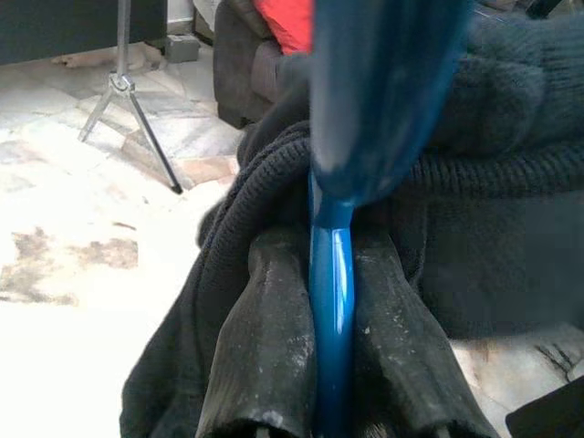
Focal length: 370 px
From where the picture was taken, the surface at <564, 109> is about 0.07 metres away.
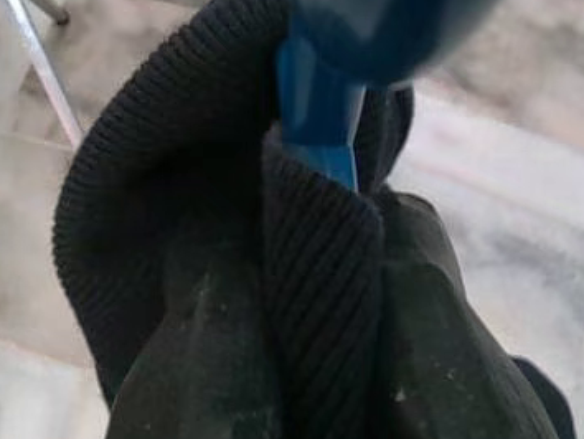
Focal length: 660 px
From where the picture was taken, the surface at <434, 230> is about 0.09 metres away.
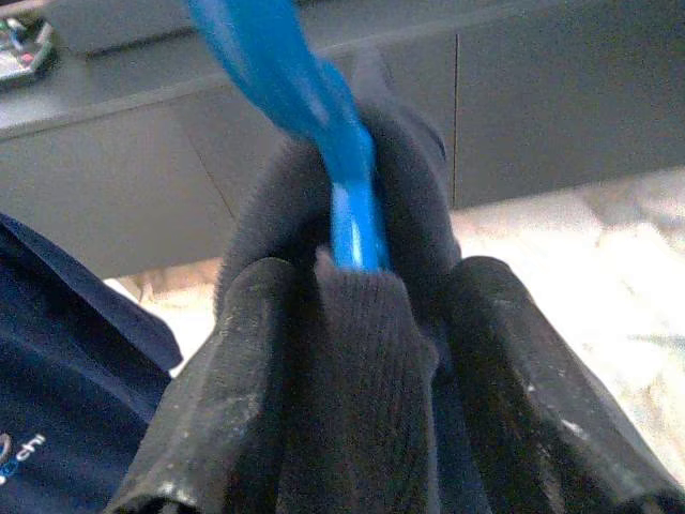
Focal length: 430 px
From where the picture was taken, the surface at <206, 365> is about 0.06 metres away.
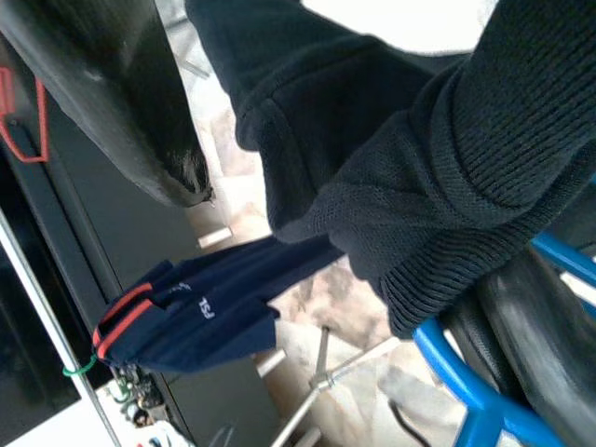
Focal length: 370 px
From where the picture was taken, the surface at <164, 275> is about 0.80 metres away.
